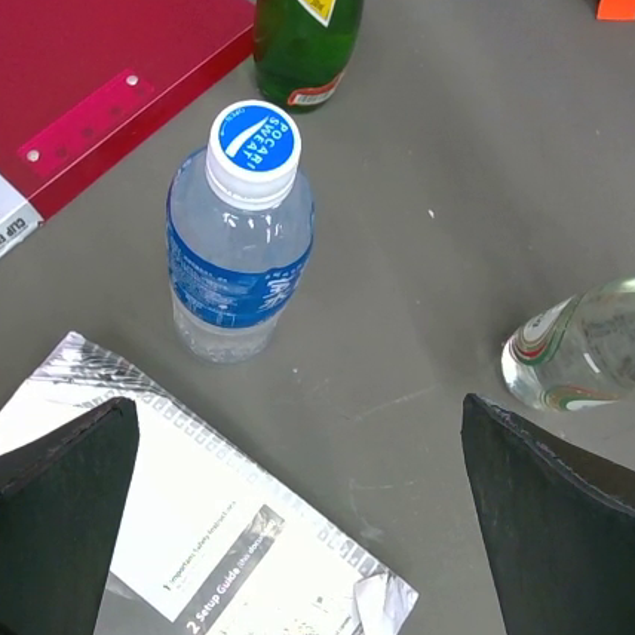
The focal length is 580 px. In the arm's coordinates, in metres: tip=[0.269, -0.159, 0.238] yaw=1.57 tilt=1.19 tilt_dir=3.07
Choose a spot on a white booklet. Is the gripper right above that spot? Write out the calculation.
White booklet: pixel (232, 557)
Going straight down, the gripper lands at: (248, 471)
Offset right in the picture ~ -0.008 m
Offset up in the picture ~ -0.048 m
Picture right, in the arm's axes = (cos(yaw), sin(yaw)) = (cos(1.57), sin(1.57)) = (0.001, 1.000)
Picture up, in the arm's axes = (-sin(yaw), cos(yaw)) = (-1.000, 0.001)
Move = offset right * picture right + offset up * picture up = -0.008 * (0.001, 1.000) + (-0.048) * (-1.000, 0.001) = (0.048, -0.008) m
New position = tip + move = (0.269, -0.159) + (0.048, -0.008) = (0.317, -0.167) m
Distance to move = sqrt(0.048**2 + (-0.008)**2) = 0.049 m
Lined up (within 0.02 m)? 0.049 >= 0.02, so no
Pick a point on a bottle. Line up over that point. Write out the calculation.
Bottle: pixel (620, 340)
Going straight down, the gripper lands at: (248, 471)
Offset right in the picture ~ 0.177 m
Offset up in the picture ~ 0.056 m
Picture right, in the arm's axes = (cos(yaw), sin(yaw)) = (cos(1.57), sin(1.57)) = (0.001, 1.000)
Picture up, in the arm's axes = (-sin(yaw), cos(yaw)) = (-1.000, 0.001)
Move = offset right * picture right + offset up * picture up = 0.177 * (0.001, 1.000) + 0.056 * (-1.000, 0.001) = (-0.056, 0.177) m
New position = tip + move = (0.269, -0.159) + (-0.056, 0.177) = (0.213, 0.018) m
Distance to move = sqrt((-0.056)**2 + 0.177**2) = 0.186 m
Lined up before the move (within 0.02 m)? 0.186 >= 0.02, so no
